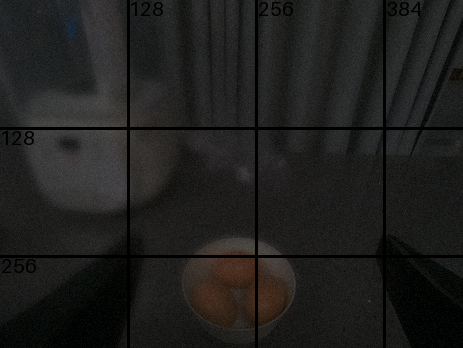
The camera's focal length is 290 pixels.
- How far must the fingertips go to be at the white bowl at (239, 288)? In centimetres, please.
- The fingertips are 24.4 cm from the white bowl at (239, 288).
